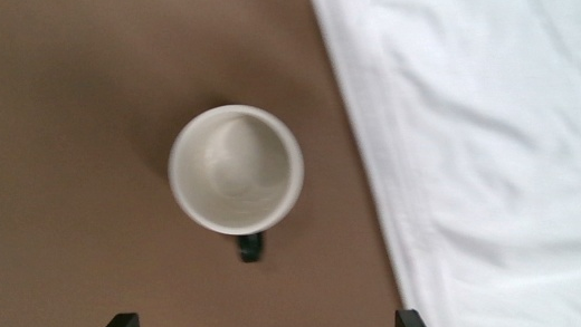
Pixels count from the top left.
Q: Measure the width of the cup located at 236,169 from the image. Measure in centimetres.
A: 10.9 centimetres, roughly.
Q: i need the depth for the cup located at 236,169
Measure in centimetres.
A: Maybe 38.7 centimetres.
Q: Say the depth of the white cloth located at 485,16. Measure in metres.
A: Approximately 0.387 metres.
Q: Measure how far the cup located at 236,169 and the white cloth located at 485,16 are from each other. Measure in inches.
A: The distance is about 10.3 inches.
